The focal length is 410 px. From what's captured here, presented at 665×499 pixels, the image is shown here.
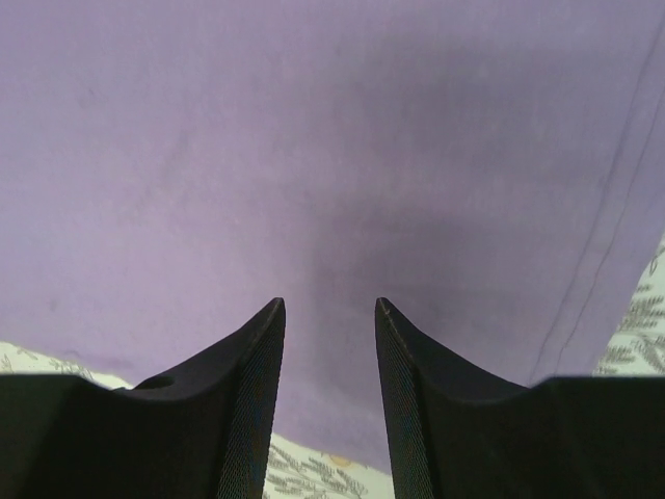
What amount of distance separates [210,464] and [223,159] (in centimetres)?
13.4

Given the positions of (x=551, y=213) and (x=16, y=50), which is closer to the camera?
(x=551, y=213)

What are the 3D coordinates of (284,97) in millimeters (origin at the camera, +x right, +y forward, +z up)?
(-18, 155, 60)

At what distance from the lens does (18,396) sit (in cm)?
3.3

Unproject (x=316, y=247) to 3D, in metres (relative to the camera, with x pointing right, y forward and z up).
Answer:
(-0.007, 0.172, 0.003)

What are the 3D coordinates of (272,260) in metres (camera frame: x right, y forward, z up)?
(-0.027, 0.181, -0.003)

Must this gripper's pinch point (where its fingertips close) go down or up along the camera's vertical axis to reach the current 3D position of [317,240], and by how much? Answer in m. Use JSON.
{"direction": "up", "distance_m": 0.025}

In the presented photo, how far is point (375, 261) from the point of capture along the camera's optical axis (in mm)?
166

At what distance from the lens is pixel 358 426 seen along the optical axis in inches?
7.81

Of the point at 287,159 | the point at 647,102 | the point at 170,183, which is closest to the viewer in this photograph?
the point at 647,102

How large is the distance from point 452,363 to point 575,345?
3.67 inches

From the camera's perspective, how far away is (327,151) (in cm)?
15.6

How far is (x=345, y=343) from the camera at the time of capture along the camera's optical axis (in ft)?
0.604

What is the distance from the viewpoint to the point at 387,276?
0.546 ft

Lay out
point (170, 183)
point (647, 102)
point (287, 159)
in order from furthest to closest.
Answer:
point (170, 183) > point (287, 159) > point (647, 102)

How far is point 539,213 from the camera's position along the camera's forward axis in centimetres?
14.0

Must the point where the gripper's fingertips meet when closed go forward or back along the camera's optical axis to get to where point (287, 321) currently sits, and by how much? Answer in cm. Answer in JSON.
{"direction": "forward", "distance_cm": 4.1}

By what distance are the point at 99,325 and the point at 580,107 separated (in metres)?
0.254

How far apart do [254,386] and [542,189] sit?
11.2 centimetres

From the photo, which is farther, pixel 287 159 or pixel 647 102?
pixel 287 159

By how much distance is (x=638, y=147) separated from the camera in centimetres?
12.4

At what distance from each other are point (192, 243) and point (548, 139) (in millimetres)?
152

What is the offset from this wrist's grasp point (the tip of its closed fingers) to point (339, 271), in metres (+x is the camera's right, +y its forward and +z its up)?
(0.004, 0.023, 0.012)

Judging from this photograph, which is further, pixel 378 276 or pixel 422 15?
pixel 378 276

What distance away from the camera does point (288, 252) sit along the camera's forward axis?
17.7cm

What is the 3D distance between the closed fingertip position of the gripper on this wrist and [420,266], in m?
0.040

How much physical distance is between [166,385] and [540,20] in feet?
0.460
